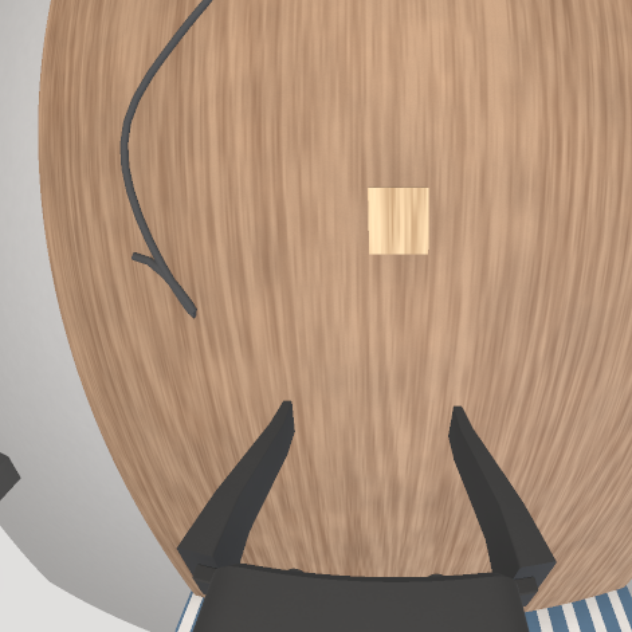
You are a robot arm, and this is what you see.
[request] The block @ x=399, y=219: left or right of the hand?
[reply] Confirmed: right.
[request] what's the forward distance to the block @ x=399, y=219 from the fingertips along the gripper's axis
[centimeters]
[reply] 4.2 cm.
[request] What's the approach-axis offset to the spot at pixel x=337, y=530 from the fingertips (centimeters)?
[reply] 6.2 cm in the pointing direction.
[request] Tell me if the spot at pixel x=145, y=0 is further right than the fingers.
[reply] No
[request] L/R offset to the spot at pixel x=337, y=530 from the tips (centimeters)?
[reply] Around 2.9 cm left.
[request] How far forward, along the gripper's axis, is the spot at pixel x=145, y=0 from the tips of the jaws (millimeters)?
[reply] 61 mm in the pointing direction.
